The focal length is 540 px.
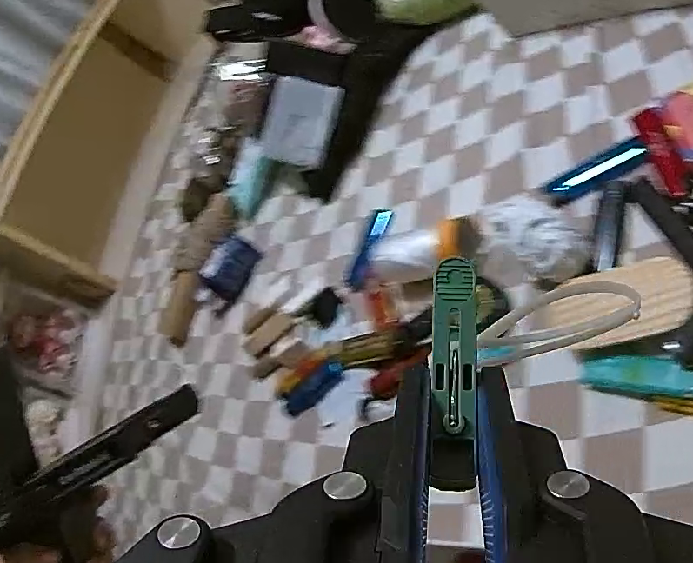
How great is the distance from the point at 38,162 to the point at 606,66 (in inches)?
43.97

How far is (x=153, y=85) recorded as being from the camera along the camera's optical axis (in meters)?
1.280

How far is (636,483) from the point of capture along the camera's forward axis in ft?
0.823

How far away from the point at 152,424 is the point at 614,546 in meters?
0.283

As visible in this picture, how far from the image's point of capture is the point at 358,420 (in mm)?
435

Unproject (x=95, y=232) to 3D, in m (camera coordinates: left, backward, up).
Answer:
(0.562, -1.097, 0.097)

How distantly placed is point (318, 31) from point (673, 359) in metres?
0.633

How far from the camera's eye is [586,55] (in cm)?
39.5

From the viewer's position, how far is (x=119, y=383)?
31.27 inches

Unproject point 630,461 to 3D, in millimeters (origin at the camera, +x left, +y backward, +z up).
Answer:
(-154, -259, -105)

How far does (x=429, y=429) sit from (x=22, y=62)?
4.538 feet

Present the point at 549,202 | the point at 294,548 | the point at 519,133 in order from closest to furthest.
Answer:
the point at 294,548 < the point at 549,202 < the point at 519,133

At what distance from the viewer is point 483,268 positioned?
40.0 centimetres

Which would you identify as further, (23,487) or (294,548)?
(23,487)

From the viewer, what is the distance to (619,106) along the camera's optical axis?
354 mm

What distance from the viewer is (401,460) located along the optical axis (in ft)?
0.293

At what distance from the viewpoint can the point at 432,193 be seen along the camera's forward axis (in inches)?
18.84

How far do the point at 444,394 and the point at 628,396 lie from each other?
8.64 inches

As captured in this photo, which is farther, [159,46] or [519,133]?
[159,46]

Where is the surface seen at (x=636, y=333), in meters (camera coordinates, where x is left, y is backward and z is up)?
(-0.160, -0.267, -0.031)

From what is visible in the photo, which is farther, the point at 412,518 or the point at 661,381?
the point at 661,381

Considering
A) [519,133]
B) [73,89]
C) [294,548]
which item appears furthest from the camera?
[73,89]

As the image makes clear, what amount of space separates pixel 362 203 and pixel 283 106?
14.6cm
